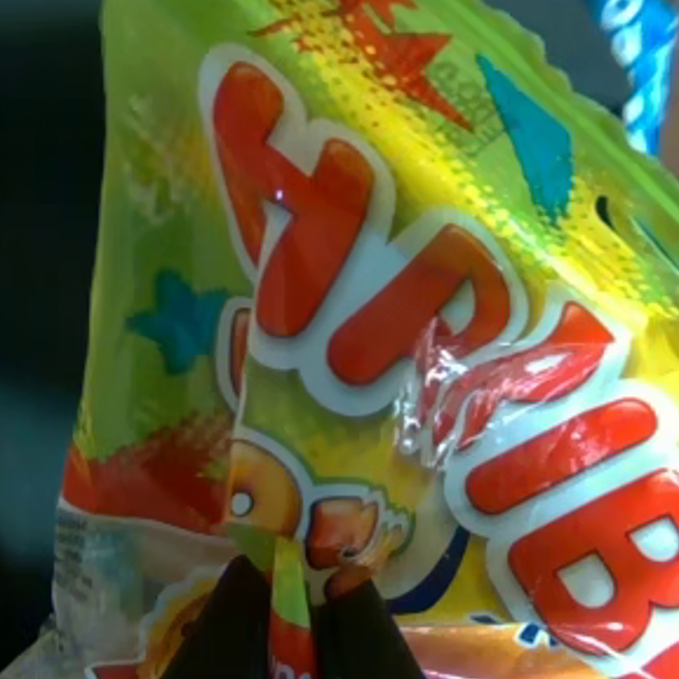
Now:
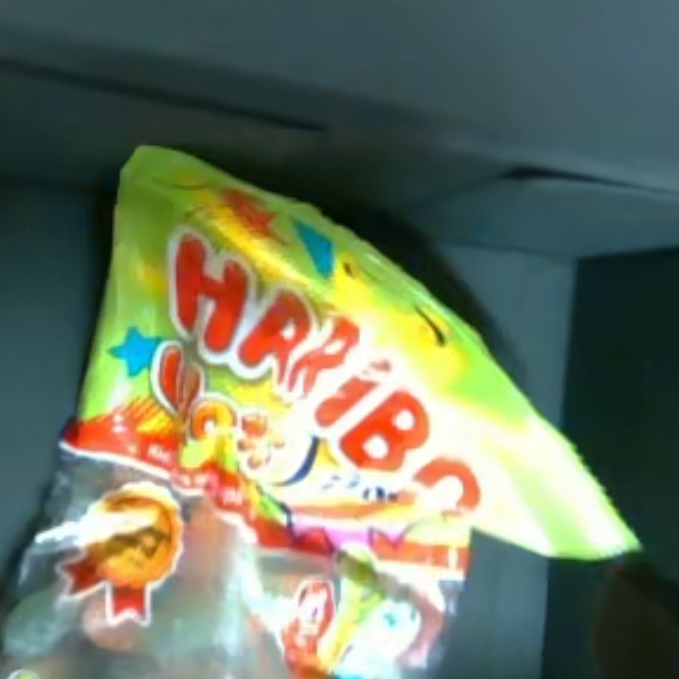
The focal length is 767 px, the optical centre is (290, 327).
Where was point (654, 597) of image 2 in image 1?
on the gripper
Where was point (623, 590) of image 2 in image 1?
on the gripper
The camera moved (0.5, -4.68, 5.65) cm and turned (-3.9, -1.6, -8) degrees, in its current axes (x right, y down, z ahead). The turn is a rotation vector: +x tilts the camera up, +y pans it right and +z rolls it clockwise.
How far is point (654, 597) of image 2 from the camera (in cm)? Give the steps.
In image 1: it moves with the camera, so can't triangulate
Depth by eye ≈ 8.2 cm
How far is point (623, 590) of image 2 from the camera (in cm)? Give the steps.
In image 1: it moves with the camera, so can't triangulate
Depth by eye ≈ 8.9 cm
